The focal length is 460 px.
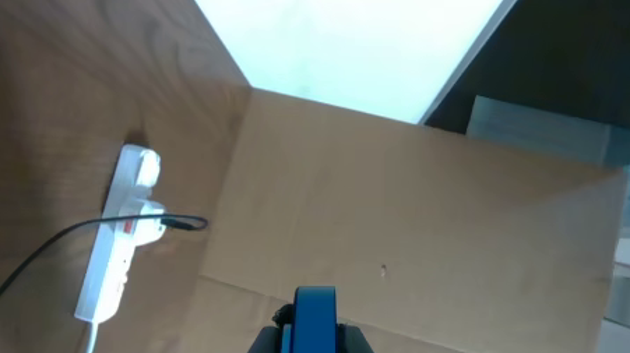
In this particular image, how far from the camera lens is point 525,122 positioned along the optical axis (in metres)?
0.926

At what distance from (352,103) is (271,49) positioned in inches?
9.17

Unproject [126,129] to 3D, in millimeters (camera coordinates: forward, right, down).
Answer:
(519, -216, -54)

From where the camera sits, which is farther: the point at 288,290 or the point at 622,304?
the point at 622,304

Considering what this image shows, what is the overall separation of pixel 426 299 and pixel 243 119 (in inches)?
20.39

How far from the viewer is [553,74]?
88.1cm

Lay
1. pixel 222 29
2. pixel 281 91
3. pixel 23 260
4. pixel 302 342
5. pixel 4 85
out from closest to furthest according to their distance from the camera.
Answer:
pixel 302 342 < pixel 4 85 < pixel 23 260 < pixel 222 29 < pixel 281 91

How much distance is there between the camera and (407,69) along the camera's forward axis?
63.5cm

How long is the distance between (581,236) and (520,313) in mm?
184

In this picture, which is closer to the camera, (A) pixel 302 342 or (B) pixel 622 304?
(A) pixel 302 342

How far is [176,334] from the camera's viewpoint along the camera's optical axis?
2.914 ft

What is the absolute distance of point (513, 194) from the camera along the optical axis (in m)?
0.869

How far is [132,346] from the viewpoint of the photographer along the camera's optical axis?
0.687 m

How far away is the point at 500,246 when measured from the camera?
859mm

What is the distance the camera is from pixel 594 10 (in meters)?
0.824

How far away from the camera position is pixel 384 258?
885 millimetres

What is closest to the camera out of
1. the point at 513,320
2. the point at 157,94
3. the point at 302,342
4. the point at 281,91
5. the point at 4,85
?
the point at 302,342

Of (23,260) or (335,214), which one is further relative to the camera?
(335,214)

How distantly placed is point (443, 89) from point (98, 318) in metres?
0.576

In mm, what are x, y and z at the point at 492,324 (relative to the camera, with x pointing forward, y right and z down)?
(842, 333, 279)

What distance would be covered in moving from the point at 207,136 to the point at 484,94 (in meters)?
0.554

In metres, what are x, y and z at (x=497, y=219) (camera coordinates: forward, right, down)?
(0.866, 0.350, 0.083)

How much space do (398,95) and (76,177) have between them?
50.7 centimetres
